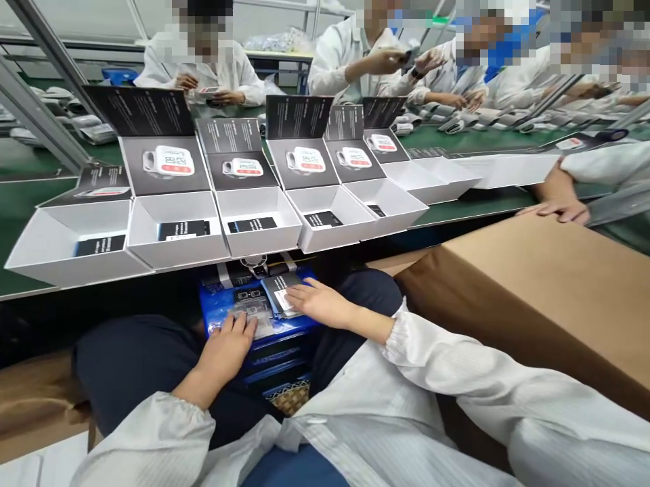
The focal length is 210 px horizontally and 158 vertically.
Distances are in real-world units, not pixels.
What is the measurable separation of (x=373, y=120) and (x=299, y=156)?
0.850ft

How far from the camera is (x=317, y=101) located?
0.343 meters

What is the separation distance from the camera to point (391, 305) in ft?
1.383

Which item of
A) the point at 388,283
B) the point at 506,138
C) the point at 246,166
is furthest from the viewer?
the point at 506,138

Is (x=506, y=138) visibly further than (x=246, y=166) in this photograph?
Yes

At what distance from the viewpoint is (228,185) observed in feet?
1.117

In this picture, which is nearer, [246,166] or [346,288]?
[246,166]

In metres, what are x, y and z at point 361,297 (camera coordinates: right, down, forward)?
(0.069, 0.142, 0.442)

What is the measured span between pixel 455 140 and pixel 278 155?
1.121 m

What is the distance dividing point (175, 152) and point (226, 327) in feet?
1.396

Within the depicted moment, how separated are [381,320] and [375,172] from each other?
373mm

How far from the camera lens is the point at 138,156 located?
11.05 inches

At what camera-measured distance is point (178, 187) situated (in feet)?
0.997

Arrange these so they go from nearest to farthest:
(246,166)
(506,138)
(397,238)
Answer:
1. (246,166)
2. (397,238)
3. (506,138)

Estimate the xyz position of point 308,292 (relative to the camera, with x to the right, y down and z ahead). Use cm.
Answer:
(-3.3, 11.9, 39.4)

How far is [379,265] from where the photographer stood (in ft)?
2.135

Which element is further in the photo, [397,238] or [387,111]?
[397,238]

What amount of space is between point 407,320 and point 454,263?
163 millimetres

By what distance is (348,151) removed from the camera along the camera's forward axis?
44.7 cm

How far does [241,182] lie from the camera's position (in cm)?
35.3

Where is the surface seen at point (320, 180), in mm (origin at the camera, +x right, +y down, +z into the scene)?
(-9, -156, 394)

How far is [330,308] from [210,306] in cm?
28.4

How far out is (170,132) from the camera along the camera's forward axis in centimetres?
29.6
